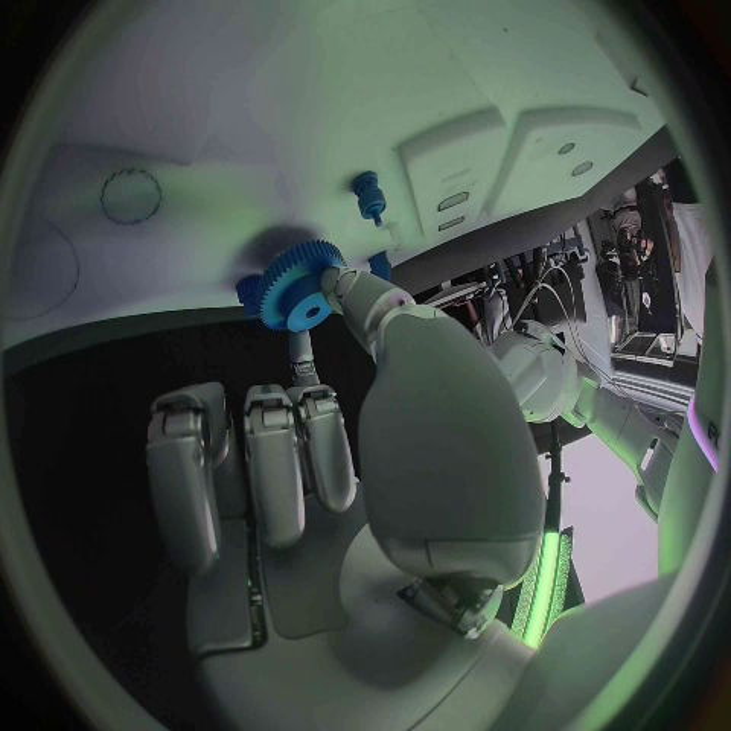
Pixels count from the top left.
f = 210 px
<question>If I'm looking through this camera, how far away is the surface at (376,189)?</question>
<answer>8.7 centimetres</answer>
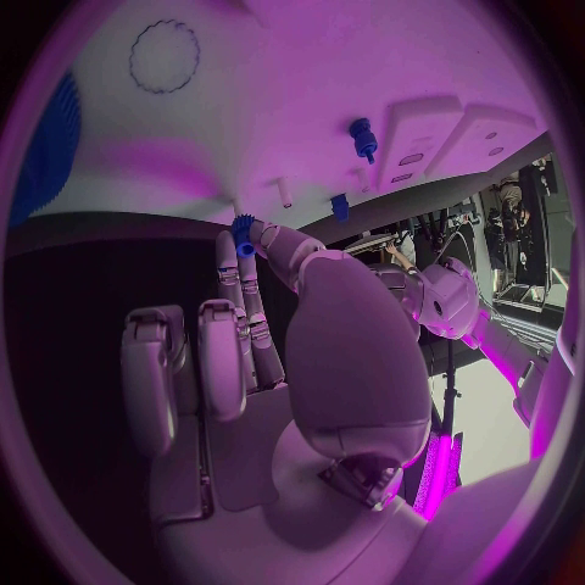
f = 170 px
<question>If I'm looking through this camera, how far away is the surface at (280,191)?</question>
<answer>12.1 centimetres</answer>
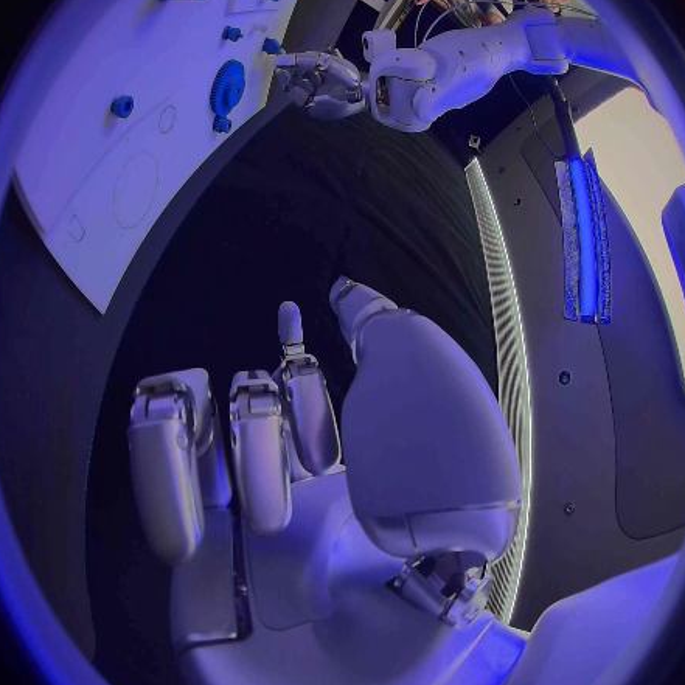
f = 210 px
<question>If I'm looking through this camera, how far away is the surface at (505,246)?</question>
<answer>140.7 centimetres</answer>
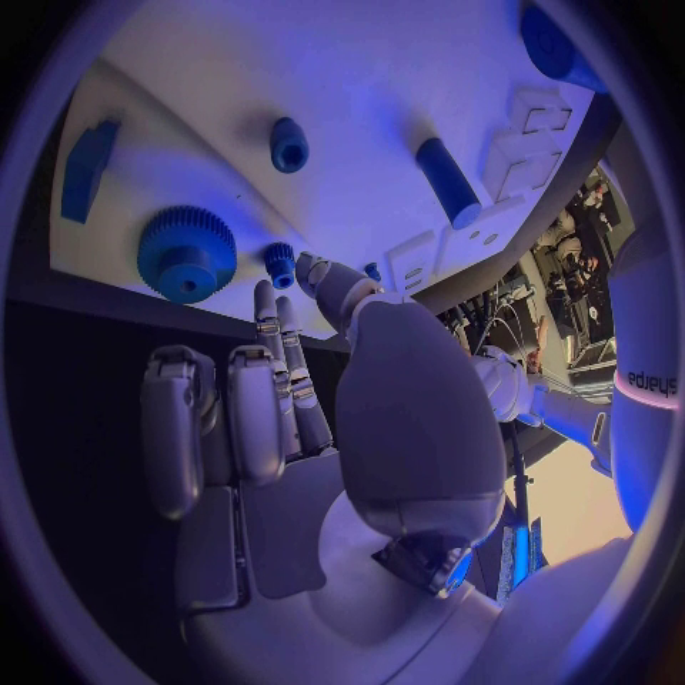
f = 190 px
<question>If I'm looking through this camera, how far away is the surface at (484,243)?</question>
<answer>21.0 centimetres</answer>
